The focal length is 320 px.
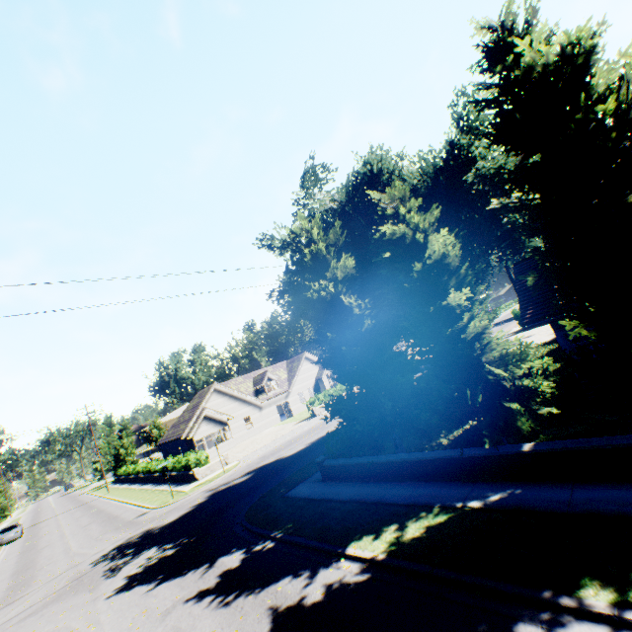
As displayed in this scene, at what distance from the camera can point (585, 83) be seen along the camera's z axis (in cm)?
680

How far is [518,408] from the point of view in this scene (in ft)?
26.3

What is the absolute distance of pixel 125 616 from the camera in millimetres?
9156

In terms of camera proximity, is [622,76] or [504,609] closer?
[504,609]

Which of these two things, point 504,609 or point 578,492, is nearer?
point 504,609

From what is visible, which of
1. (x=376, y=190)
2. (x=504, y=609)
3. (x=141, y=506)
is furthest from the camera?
(x=141, y=506)

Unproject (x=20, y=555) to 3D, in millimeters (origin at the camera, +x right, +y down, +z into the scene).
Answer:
(-22974, 18602, 24547)

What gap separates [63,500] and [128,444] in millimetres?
17411

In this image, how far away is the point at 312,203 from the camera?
1708cm

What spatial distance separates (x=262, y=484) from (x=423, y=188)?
54.4 feet

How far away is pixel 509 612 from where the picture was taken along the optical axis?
4801 millimetres

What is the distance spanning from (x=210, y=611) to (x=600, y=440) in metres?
9.86

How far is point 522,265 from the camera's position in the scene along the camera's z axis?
493 inches

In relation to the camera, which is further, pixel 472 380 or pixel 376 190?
pixel 376 190

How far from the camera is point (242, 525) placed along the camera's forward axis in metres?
12.3

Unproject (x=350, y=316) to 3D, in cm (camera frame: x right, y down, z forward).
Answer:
(137, 2, 1271)

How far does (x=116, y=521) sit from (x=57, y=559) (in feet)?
12.7

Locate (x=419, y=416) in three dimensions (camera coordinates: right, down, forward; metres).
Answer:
(3.56, 3.46, 10.90)

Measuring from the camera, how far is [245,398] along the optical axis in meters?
40.1

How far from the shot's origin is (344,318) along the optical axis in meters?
12.9

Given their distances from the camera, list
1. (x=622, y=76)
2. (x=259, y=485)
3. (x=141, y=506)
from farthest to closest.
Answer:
(x=141, y=506)
(x=259, y=485)
(x=622, y=76)

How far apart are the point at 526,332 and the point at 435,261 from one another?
28.8 meters

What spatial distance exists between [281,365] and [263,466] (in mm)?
29985
